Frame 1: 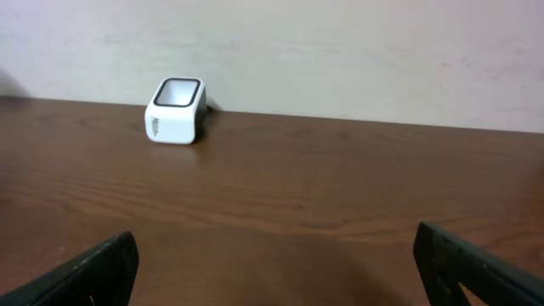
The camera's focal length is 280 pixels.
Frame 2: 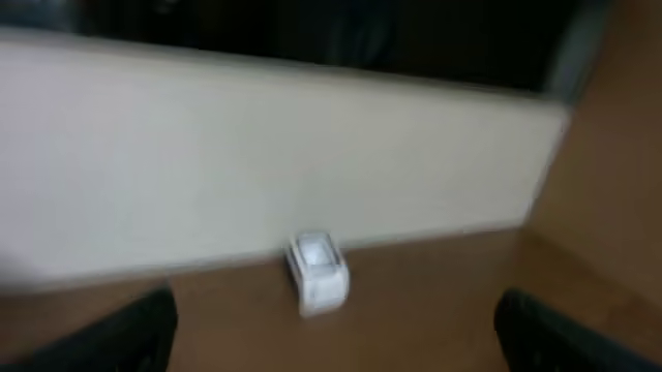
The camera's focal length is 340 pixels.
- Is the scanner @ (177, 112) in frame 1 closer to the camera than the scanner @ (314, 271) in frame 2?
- Yes.
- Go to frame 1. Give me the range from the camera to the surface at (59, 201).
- Around 353mm.
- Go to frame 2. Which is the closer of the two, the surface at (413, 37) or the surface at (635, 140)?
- The surface at (413, 37).
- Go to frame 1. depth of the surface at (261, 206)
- Around 354mm.
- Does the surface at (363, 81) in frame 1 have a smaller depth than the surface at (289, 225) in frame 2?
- Yes.
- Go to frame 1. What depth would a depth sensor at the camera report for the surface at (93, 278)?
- Around 71mm.
